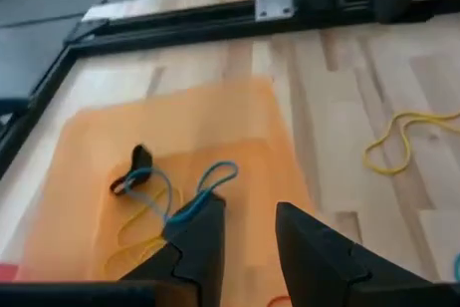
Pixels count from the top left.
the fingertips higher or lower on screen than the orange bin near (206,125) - lower
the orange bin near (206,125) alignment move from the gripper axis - 3 cm to the left, 2 cm down
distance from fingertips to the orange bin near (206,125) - 22 cm
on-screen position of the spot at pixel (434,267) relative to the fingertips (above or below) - below
